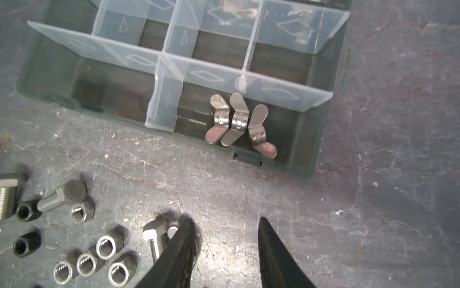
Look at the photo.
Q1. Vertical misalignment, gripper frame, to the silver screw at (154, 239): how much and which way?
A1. down by 3.0 inches

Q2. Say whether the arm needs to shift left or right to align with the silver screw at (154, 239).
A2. left

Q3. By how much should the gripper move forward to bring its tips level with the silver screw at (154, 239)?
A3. approximately 1.7 inches

